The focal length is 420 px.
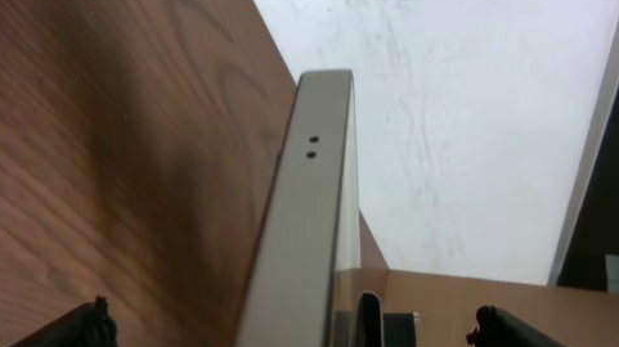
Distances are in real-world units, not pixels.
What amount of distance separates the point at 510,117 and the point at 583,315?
565mm

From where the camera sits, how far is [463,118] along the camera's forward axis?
22.15 inches

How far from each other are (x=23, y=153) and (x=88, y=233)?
7.1cm

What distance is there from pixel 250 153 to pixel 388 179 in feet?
1.078

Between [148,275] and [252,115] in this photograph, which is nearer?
[148,275]

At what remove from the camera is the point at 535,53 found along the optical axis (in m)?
0.454

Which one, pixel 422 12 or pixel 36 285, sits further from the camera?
pixel 422 12

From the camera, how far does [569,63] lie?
45.6cm

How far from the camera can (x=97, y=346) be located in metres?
0.086

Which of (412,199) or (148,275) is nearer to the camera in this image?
(148,275)

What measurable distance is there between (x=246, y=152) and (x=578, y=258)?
0.712 meters

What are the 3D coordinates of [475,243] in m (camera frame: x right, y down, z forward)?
(0.338, 0.143, 0.852)

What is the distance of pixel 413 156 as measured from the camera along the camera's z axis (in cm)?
65.7

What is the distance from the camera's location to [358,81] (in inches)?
21.60

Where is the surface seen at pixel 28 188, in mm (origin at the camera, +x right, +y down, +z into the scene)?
(-173, 9, 254)

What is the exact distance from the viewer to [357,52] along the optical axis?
506mm

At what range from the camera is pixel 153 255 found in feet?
1.144

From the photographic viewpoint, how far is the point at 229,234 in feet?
1.474

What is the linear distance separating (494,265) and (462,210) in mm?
244

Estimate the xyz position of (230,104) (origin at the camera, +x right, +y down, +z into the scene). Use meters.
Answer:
(-0.083, -0.072, 0.441)

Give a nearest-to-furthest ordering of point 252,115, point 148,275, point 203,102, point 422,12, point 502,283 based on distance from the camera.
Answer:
point 148,275 < point 203,102 < point 422,12 < point 252,115 < point 502,283

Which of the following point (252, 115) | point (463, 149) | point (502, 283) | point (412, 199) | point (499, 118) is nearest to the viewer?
point (252, 115)

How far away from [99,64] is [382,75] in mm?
339
